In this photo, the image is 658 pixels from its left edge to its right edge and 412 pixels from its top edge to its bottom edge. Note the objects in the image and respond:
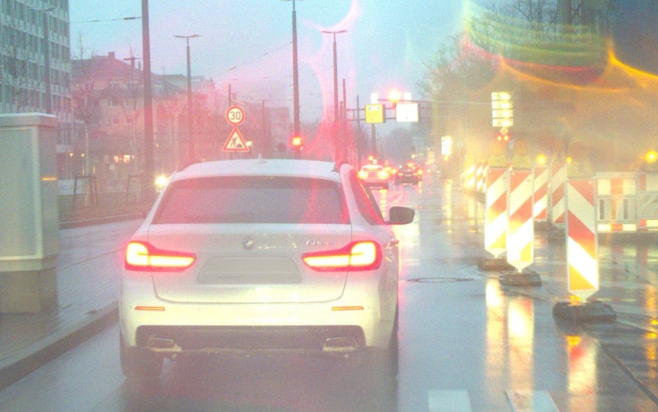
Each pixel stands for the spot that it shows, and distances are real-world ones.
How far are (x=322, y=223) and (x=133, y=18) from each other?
216 inches

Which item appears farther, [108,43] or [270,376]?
[108,43]

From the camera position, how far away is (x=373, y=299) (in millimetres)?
11175

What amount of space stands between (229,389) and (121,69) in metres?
5.54

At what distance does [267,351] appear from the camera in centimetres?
1116

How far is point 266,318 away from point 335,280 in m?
0.47

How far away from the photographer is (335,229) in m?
11.2

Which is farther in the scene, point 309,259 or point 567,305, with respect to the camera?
point 567,305

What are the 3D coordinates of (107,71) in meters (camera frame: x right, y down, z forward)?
(-1.88, -1.14, 15.98)

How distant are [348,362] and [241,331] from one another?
29.0 inches

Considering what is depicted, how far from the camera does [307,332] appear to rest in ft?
36.6

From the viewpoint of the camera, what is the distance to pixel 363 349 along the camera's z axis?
11165 mm

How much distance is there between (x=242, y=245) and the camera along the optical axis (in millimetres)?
11199

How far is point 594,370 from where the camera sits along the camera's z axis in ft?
55.2

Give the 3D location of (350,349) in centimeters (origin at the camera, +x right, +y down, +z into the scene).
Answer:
(13, 84, 1114)

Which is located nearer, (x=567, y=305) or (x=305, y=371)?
(x=305, y=371)

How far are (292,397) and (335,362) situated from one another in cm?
37

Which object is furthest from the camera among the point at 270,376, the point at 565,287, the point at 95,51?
the point at 565,287

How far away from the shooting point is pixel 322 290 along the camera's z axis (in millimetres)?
11158

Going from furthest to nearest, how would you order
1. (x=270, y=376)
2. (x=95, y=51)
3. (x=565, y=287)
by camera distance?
(x=565, y=287), (x=95, y=51), (x=270, y=376)

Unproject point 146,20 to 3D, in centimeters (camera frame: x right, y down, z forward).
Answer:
(-155, -157, 1606)

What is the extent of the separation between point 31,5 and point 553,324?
541 cm

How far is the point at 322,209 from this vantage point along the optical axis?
11.2m
